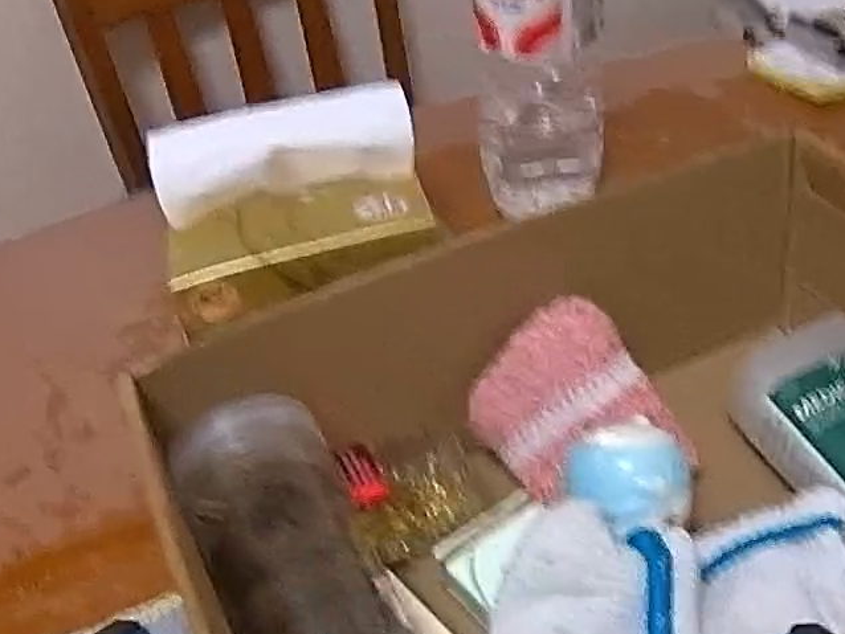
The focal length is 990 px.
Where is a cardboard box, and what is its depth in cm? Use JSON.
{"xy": [268, 248], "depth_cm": 46.0}
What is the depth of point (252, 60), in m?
1.068
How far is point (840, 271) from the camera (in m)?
0.401
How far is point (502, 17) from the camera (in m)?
0.468
